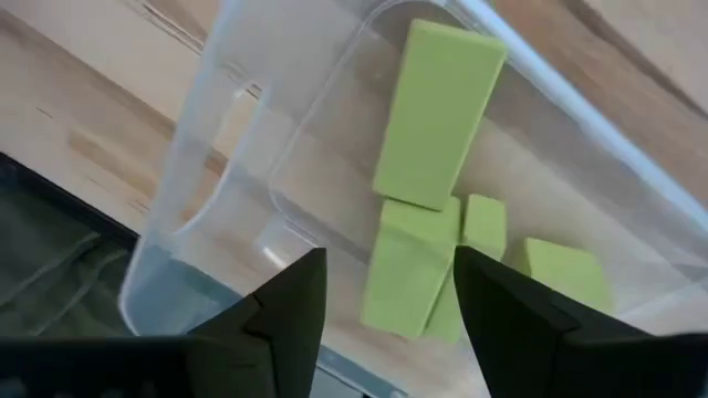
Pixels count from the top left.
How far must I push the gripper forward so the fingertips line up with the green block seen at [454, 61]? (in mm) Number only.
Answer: 22
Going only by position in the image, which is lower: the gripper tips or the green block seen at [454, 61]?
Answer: the gripper tips
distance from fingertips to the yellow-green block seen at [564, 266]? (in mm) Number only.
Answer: 78
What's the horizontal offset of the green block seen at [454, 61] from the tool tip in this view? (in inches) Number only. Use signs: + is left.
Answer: -0.7
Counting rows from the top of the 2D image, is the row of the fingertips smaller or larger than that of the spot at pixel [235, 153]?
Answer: larger
